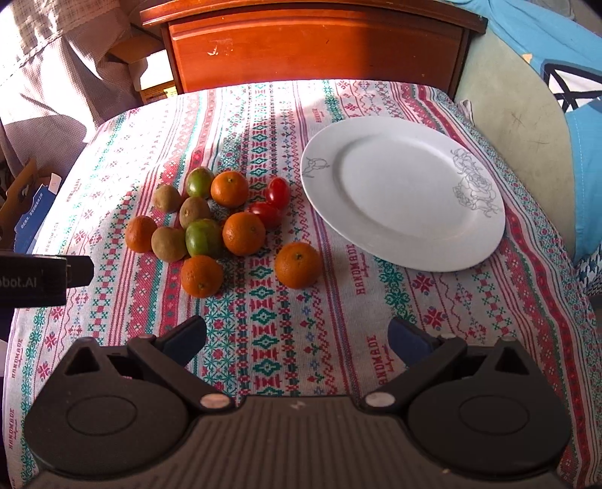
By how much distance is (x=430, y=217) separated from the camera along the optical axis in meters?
0.223

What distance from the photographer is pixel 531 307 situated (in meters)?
0.172

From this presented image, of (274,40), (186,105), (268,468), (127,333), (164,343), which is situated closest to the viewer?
(268,468)

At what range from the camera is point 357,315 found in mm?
183

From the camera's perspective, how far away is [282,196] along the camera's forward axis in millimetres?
227

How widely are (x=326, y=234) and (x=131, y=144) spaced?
11.53 inches

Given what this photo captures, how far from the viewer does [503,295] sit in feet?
0.600

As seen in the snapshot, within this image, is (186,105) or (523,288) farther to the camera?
(186,105)

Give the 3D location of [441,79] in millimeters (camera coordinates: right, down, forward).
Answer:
(234, -280, 345)

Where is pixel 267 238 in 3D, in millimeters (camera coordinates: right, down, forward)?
(-23, -11, 221)

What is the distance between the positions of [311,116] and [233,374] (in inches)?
11.35

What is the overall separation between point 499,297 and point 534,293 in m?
0.044

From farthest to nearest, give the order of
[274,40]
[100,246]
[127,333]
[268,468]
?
[274,40] > [100,246] > [127,333] > [268,468]

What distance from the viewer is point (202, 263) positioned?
0.181 meters

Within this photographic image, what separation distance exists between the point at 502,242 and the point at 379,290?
138mm

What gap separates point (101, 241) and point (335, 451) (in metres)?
0.264

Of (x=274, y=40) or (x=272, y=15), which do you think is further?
(x=274, y=40)

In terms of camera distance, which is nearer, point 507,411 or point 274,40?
point 507,411

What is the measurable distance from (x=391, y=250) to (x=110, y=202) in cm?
27.8

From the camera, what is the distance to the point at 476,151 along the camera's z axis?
0.278 m

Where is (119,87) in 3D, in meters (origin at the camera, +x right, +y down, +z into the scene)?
(-0.363, -0.337, 0.411)

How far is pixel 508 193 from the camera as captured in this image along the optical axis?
0.236 metres

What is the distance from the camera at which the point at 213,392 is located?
60mm
